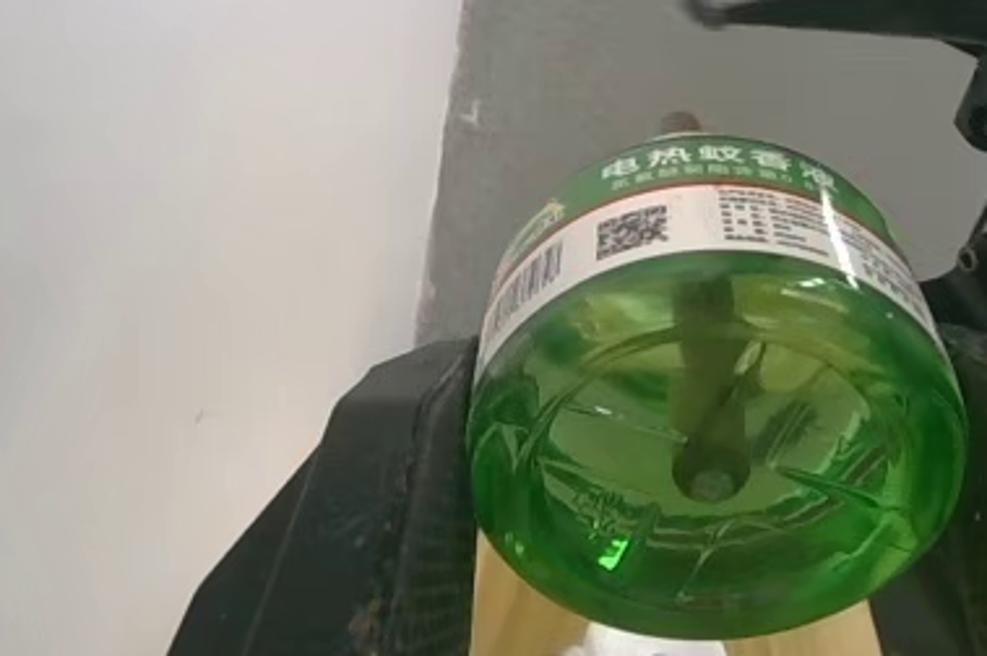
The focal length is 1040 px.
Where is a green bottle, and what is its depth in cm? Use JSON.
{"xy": [720, 425], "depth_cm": 8.6}
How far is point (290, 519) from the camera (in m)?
0.070
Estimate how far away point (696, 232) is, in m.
0.083
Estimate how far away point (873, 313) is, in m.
0.081
